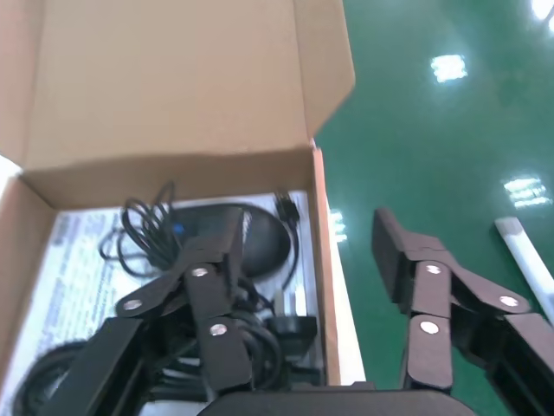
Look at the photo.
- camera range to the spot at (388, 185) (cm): 114.0
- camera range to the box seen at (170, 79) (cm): 30.3
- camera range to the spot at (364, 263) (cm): 102.7
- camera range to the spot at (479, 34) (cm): 143.0
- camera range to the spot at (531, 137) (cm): 118.1
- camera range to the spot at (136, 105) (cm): 29.8
